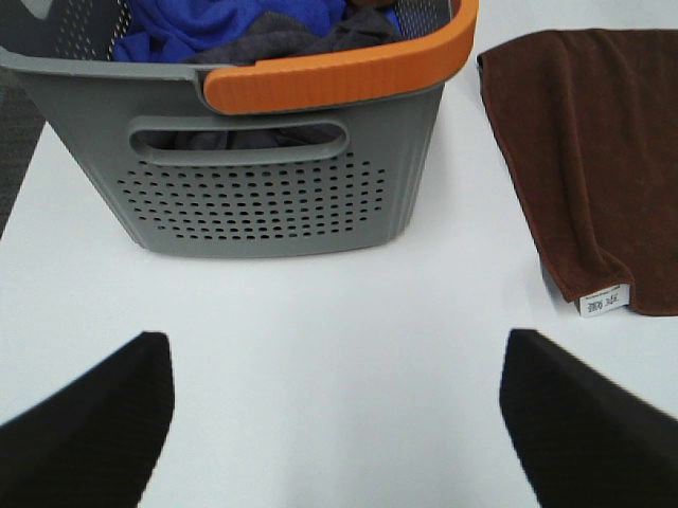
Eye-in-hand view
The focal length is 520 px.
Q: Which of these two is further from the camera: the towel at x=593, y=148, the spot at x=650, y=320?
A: I'd go with the towel at x=593, y=148.
